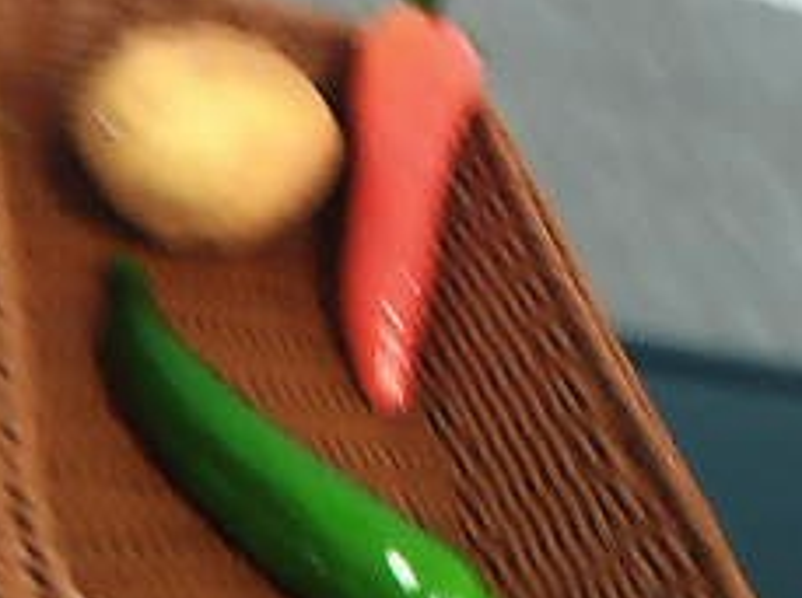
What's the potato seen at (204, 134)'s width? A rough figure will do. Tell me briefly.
Edge to edge, the potato seen at (204, 134) spans 7cm.
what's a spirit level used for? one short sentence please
it's used to check whether a surface is perfectly level or upright.
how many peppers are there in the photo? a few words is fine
two peppers
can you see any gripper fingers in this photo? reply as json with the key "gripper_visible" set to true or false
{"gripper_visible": false}
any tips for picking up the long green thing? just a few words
grip gently across its middle
